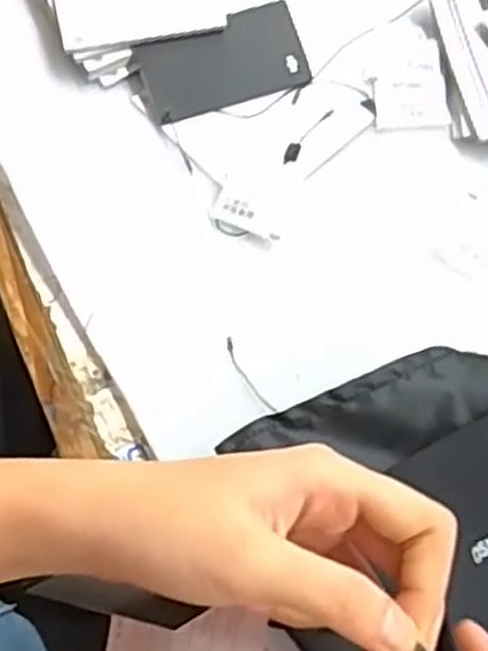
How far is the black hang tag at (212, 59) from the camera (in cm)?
47.7
